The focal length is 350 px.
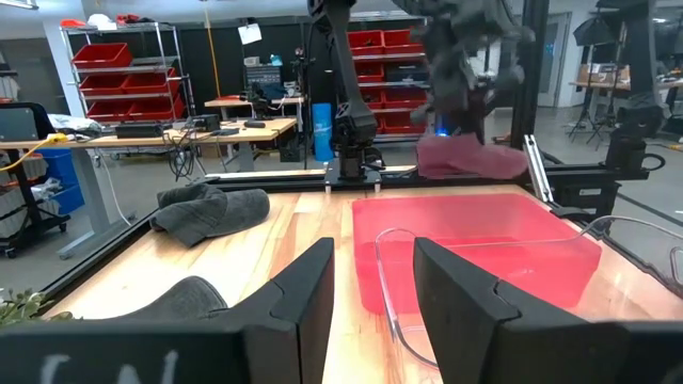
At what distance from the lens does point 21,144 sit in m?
2.14

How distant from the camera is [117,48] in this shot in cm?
440.5

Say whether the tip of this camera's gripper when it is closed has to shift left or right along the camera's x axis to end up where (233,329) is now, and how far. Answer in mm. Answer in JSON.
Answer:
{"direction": "left", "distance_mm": 22}

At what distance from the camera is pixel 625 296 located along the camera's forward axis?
1.296 ft

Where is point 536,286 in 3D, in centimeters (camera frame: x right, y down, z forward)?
(20.0, 9.6, 35.8)

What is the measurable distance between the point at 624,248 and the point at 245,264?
1.791 ft

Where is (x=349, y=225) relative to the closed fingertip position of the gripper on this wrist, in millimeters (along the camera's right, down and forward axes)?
(-1, 35, 503)

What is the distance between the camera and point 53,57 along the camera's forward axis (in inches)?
174.16

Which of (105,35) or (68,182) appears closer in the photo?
(68,182)

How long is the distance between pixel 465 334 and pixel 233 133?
7.563ft

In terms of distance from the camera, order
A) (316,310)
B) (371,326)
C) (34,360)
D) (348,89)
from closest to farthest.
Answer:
(34,360)
(316,310)
(371,326)
(348,89)

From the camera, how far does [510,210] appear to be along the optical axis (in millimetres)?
511

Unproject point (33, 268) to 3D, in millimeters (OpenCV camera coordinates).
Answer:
(-2243, 530, 2466)

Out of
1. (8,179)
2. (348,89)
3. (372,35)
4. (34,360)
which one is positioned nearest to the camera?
(34,360)

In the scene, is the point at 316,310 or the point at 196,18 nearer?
the point at 316,310

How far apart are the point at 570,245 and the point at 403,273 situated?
17.3cm

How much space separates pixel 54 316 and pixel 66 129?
2.53m

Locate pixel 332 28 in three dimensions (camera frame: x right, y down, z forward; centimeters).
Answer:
(-2.4, -33.5, 69.3)

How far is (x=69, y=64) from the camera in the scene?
450.2 centimetres

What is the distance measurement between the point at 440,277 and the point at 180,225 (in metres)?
0.58

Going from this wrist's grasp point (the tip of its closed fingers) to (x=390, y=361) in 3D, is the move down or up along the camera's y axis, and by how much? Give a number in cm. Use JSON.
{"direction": "down", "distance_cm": 13.6}

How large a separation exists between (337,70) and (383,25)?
3780 millimetres

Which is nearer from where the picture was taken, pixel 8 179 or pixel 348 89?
pixel 348 89

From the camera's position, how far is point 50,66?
4.46m

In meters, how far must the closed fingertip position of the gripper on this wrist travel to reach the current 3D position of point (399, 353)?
0.26

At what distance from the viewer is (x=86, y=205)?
9.113ft

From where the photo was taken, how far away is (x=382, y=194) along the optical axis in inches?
29.75
